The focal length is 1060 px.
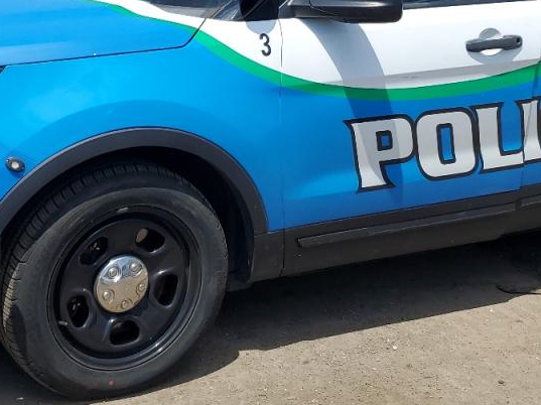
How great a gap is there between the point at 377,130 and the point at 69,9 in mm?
1221

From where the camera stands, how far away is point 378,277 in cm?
499

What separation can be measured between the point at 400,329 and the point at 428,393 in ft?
1.81

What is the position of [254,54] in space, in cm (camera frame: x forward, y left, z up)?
(363, 6, 51)

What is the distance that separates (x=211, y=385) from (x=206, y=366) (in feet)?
0.52

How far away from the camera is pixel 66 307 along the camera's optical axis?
346 centimetres

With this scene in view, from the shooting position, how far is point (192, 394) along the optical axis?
375cm

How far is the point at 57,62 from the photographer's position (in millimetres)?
3286

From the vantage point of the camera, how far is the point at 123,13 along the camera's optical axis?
3.54m

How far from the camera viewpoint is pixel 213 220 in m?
3.64

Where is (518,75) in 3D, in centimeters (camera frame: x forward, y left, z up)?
(427, -100, 51)

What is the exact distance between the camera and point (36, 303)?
3.34 m

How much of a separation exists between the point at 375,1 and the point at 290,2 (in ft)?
1.04

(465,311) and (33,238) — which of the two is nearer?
(33,238)

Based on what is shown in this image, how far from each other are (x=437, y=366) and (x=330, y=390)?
0.50 meters

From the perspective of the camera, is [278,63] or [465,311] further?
[465,311]

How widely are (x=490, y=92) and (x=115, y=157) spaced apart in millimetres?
1609

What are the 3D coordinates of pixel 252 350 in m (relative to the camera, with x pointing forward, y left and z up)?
(4.14, 0.07, -0.57)

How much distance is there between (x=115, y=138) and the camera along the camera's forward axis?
3.33 metres

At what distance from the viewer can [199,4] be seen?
3.72 meters
